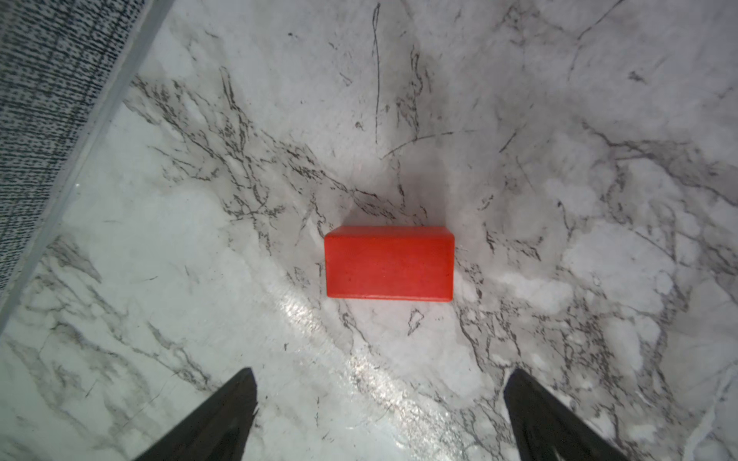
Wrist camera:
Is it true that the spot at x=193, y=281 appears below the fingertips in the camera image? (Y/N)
N
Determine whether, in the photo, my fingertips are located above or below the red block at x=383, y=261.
Below
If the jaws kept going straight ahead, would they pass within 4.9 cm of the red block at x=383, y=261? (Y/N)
Y
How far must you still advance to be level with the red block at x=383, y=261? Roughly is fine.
About 4 cm
